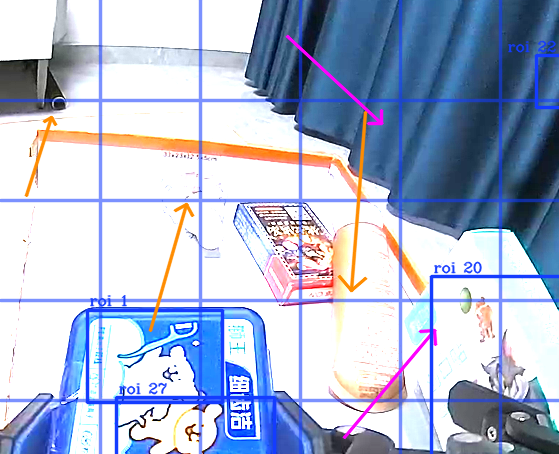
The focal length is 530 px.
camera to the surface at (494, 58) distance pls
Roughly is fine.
About 43 in.

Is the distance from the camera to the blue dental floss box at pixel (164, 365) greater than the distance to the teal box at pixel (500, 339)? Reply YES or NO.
NO.

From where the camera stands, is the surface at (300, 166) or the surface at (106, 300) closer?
The surface at (106, 300).

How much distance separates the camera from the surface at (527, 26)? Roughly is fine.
About 41 in.

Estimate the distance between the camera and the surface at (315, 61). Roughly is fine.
About 60 in.

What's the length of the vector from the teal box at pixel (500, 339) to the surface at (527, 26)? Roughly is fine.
About 43 in.

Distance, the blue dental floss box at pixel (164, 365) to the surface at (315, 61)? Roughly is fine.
About 59 in.

